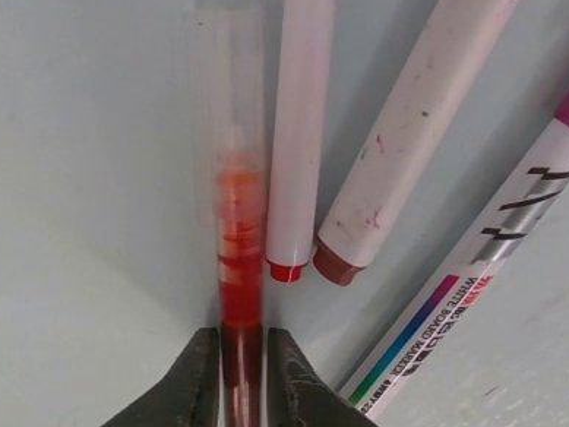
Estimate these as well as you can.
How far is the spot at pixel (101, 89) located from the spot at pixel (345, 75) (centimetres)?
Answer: about 4.8 centimetres
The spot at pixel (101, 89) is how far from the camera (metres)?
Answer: about 0.125 metres
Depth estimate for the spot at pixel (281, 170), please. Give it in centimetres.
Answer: about 12.5 centimetres
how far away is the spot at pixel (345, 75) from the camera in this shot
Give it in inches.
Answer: about 5.0 inches
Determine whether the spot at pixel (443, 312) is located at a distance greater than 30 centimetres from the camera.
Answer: no
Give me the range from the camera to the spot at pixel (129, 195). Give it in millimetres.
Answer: about 134 millimetres
